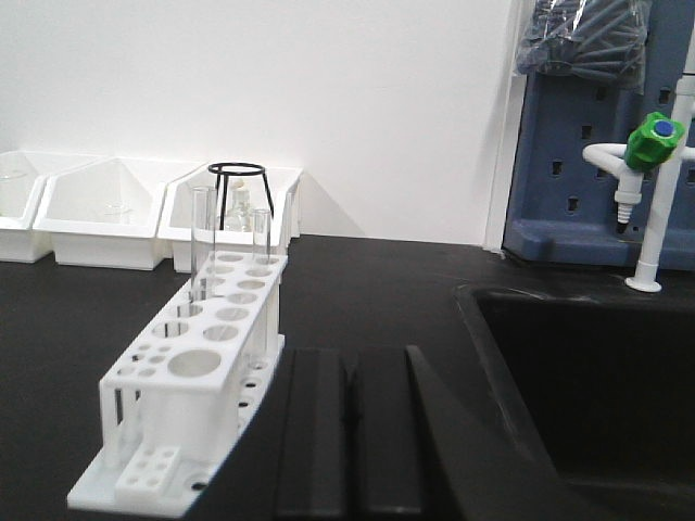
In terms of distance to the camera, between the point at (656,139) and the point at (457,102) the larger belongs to the point at (457,102).
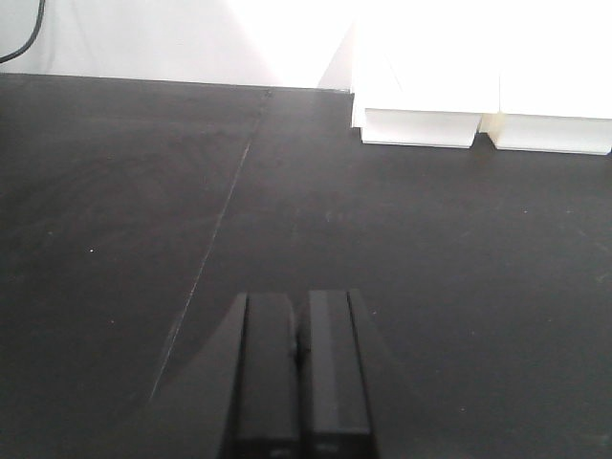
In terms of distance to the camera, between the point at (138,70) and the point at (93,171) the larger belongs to the point at (138,70).
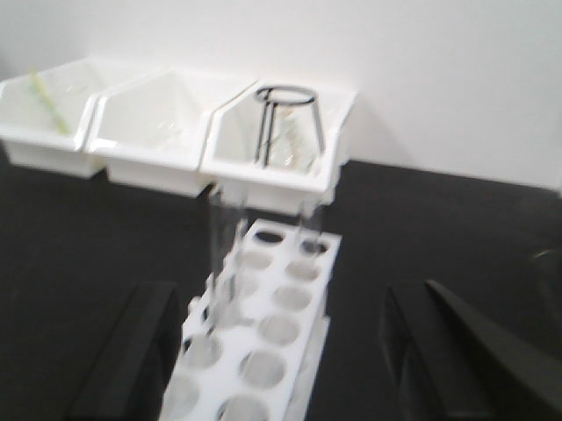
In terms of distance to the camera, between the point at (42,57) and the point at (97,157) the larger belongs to the point at (42,57).
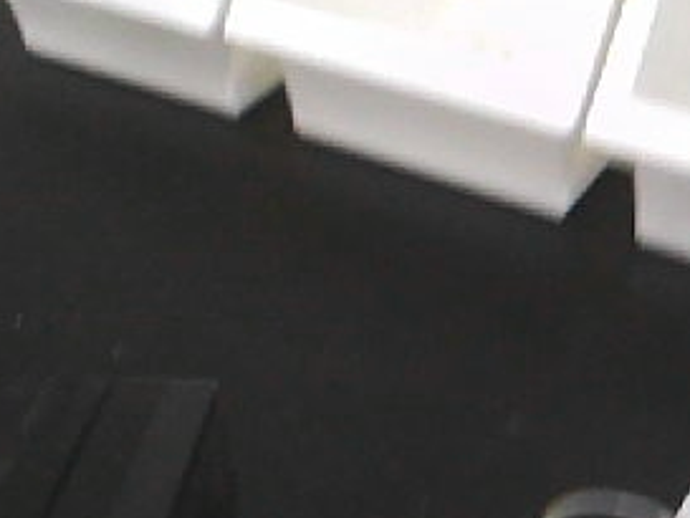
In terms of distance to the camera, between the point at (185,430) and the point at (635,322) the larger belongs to the point at (635,322).
